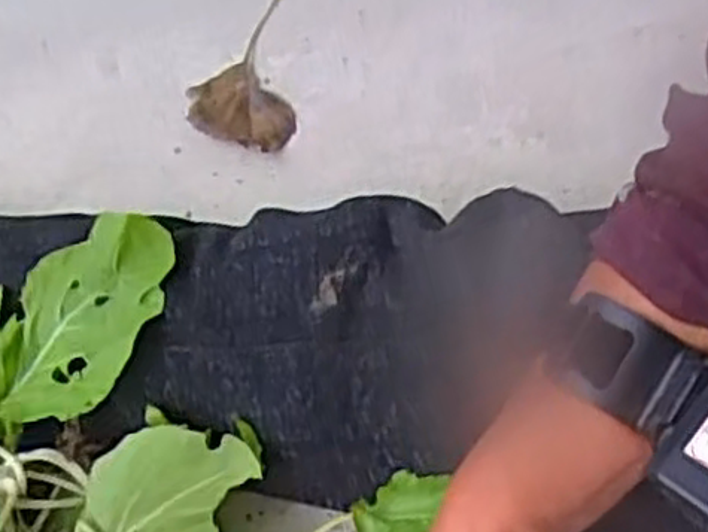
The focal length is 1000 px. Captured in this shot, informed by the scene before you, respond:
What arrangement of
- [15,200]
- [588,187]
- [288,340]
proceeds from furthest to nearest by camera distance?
[15,200], [588,187], [288,340]

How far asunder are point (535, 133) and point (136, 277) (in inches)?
10.68

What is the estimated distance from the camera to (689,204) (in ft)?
1.141

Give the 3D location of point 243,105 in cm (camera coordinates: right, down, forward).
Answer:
(-7.3, -10.7, 66.5)

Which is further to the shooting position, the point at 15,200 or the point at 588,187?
the point at 15,200

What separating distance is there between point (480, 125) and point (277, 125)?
13.2cm

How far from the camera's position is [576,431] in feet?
1.198

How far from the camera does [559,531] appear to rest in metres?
0.368

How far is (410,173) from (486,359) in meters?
0.210

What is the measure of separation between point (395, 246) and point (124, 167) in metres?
0.265

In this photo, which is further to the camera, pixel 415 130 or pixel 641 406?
pixel 415 130

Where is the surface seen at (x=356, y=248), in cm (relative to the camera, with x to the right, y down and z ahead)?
(0.1, -0.8, 44.3)

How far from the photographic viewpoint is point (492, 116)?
62.7 centimetres

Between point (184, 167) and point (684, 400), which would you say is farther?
point (184, 167)

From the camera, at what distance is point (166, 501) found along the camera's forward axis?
45.8 cm

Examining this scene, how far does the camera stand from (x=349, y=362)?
0.437 meters

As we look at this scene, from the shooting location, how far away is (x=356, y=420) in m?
0.442

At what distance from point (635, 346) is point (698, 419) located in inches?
1.27

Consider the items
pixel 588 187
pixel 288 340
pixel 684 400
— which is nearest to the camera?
pixel 684 400

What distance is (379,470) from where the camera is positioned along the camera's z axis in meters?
0.444

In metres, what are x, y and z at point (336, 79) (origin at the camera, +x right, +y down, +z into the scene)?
(-0.012, -0.126, 0.669)

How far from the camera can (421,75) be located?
0.656 m

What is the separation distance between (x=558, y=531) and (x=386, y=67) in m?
0.378
